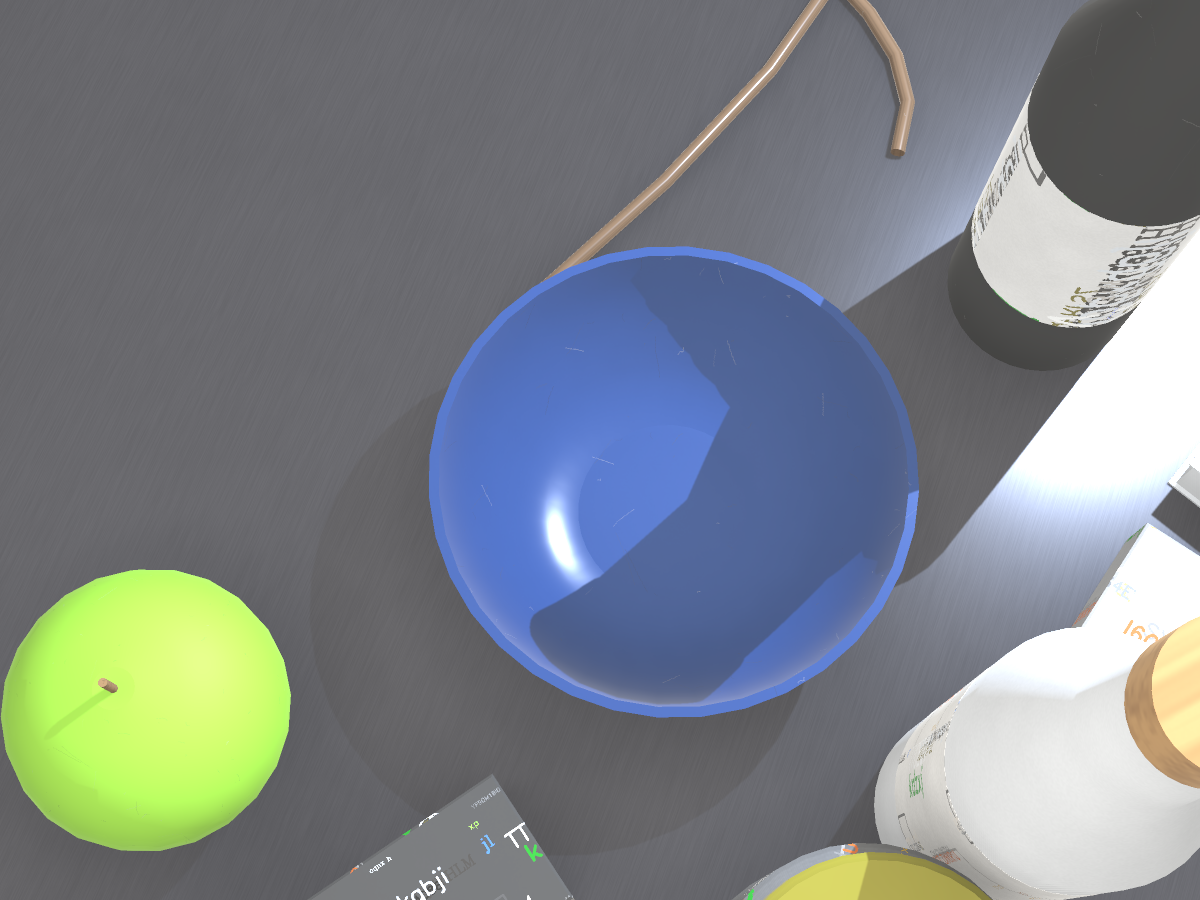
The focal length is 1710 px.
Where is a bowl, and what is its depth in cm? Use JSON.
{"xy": [673, 482], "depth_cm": 55.0}
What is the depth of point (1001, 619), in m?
0.541
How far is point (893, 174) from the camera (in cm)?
58.6
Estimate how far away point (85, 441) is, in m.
0.560
